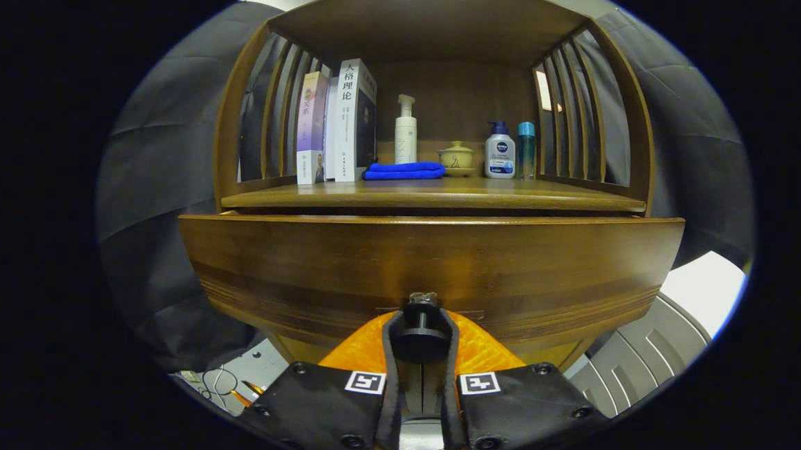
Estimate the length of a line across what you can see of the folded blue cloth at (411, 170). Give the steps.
Physical size ≈ 13.6 cm
Edges: (365, 171), (445, 170)
Apparent size = √((445 − 365)² + (171 − 170)²) = 80 px
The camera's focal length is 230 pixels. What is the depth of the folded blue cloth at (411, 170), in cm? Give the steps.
Distance = focal length × physical size / apparent size = 230 × 13.6 / 80 = 39.1 cm
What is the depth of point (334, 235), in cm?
13.7
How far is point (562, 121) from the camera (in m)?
0.371
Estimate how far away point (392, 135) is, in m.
0.504
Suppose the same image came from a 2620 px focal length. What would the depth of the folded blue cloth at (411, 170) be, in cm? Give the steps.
Distance = focal length × physical size / apparent size = 2620 × 13.6 / 80 = 445.4 cm
